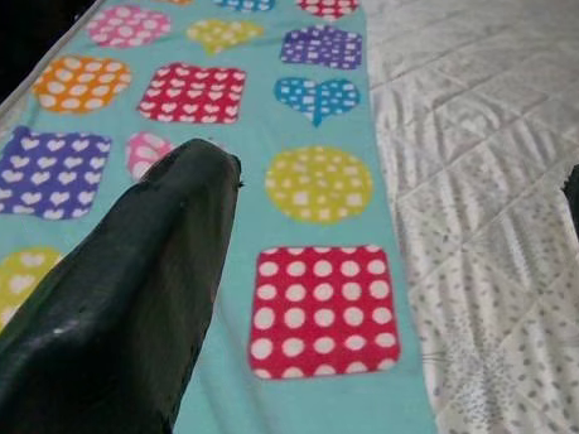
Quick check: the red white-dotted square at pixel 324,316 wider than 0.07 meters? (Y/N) Y
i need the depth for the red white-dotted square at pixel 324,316 approx. 0.477 meters
